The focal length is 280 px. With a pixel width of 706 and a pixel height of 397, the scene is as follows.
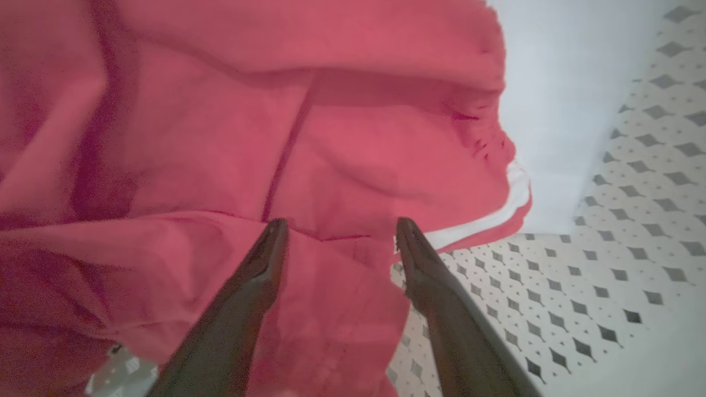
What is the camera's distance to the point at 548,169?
160 mm

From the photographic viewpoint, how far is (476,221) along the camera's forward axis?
139 millimetres

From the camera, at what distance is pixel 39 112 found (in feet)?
0.245

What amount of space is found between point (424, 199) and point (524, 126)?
7.2 centimetres

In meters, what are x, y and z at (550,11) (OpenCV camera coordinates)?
(0.083, -0.079, 0.112)

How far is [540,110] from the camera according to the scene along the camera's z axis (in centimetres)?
14.0

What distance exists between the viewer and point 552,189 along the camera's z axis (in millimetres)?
168

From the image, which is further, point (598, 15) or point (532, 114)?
point (532, 114)

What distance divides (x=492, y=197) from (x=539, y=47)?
7.1cm

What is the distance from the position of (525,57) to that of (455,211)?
7.8 centimetres

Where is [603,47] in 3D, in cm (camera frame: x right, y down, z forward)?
(11.0, -6.7, 11.7)

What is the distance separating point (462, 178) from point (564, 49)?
2.90 inches

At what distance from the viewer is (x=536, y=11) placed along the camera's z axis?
0.113 metres

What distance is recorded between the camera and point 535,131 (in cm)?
14.7

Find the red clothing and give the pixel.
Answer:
[215, 138]

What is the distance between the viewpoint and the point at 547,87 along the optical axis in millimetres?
133
